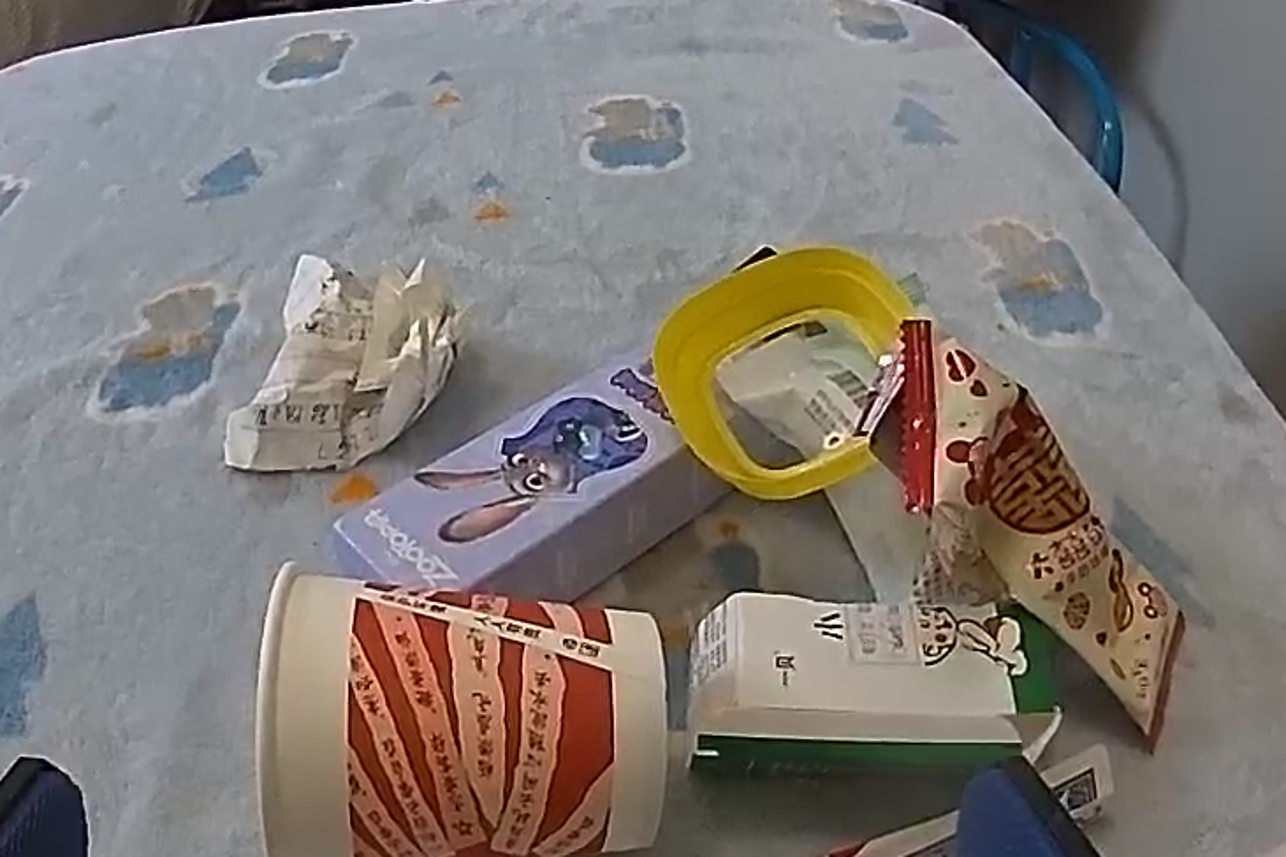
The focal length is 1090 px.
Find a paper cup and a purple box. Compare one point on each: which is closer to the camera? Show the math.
Paper cup: pixel (431, 729), depth ≈ 20.4 cm
Purple box: pixel (579, 483), depth ≈ 28.7 cm
Comparison: 20.4 < 28.7
Answer: paper cup
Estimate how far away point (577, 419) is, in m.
0.306
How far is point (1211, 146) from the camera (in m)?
0.803
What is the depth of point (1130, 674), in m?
0.247
